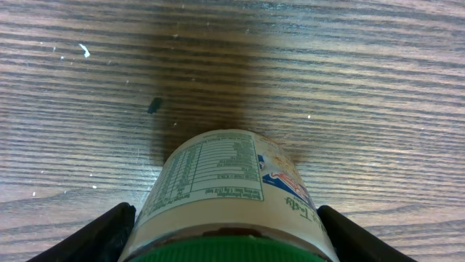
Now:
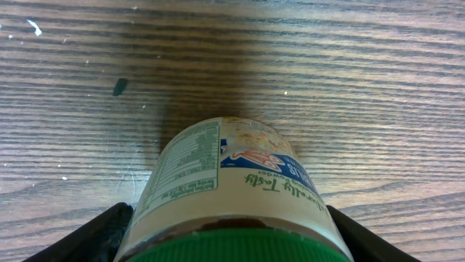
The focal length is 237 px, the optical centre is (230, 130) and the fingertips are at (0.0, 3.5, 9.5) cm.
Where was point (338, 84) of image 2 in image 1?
[359, 110]
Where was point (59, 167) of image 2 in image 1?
[90, 176]
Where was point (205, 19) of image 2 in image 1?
[239, 47]
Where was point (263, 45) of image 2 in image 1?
[291, 72]
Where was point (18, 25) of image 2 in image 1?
[70, 47]
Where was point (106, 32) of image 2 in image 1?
[147, 56]
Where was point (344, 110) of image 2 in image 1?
[364, 135]
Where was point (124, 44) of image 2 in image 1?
[162, 67]
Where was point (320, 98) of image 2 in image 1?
[341, 123]
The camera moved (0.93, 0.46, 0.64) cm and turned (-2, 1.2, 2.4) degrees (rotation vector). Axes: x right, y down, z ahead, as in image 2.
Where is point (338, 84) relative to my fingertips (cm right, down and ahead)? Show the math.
In image 1: (359, 110)
Lens distortion: small
Without the rotation = (359, 110) rotated by (2, -1.2, -2.4) degrees = (352, 97)
Disparity in x = 352 - 338 = 14 px
Pixels from centre = 352 - 230 = 122 px
Depth = (focal length * move right - pixels from centre * move ahead) / disparity = (237 * 0.93 - 122 * 0.64) / 14 = (220.41 - 78.08) / 14 = 142.33 / 14 = 10.2 cm
Right of the camera = (x - centre x) * depth / focal length = (338 - 230) * 10.2 / 237 = 4.6 cm
Down from the camera = (y - centre y) * depth / focal length = (84 - 130) * 10.2 / 237 = -2.0 cm
From the fingertips = (right, down, depth) - fingertips = (4.6, -2.0, 10.2) - (0.0, 3.5, 9.5) = (4.6, -5.5, 0.7) cm
If I closed now, would that point be between the fingertips? no
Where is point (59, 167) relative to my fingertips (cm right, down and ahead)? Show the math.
In image 1: (90, 176)
Lens distortion: small
Without the rotation = (90, 176) rotated by (2, -1.2, -2.4) degrees = (86, 174)
Disparity in x = 86 - 59 = 27 px
Pixels from centre = 86 - 230 = -144 px
Depth = (focal length * move right - pixels from centre * move ahead) / disparity = (237 * 0.93 - (-144) * 0.64) / 27 = (220.41 - (-92.16)) / 27 = 312.57 / 27 = 11.6 cm
Right of the camera = (x - centre x) * depth / focal length = (59 - 230) * 11.6 / 237 = -8.4 cm
Down from the camera = (y - centre y) * depth / focal length = (167 - 130) * 11.6 / 237 = 1.8 cm
From the fingertips = (right, down, depth) - fingertips = (-8.4, 1.8, 11.6) - (0.0, 3.5, 9.5) = (-8.4, -1.7, 2.1) cm
If I closed now, would that point be between the fingertips? no
